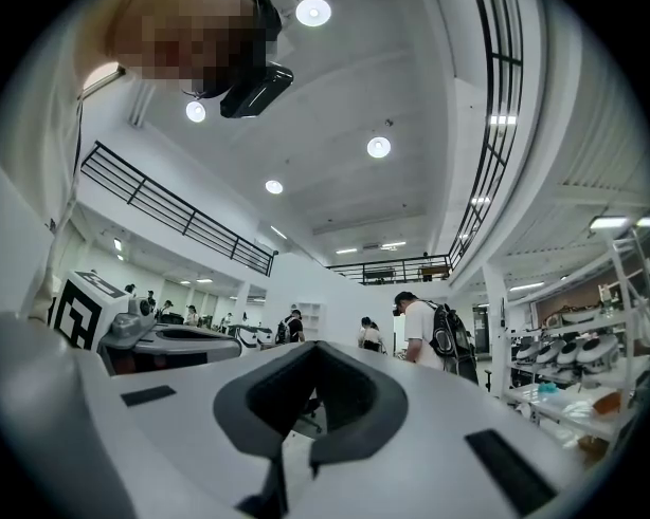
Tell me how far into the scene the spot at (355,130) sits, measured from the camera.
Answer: 11.3 feet
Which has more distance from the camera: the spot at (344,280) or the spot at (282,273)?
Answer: The spot at (282,273)
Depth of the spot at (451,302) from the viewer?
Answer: 13.3 feet
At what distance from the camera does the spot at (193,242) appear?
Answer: 10.2 feet
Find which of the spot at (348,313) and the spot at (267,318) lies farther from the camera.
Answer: The spot at (267,318)
